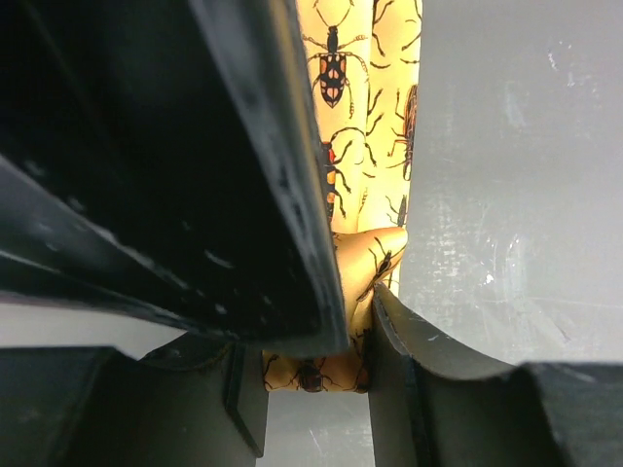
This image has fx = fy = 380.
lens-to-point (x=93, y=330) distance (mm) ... 157
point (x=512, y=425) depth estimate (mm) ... 38
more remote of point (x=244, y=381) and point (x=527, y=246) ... point (x=527, y=246)
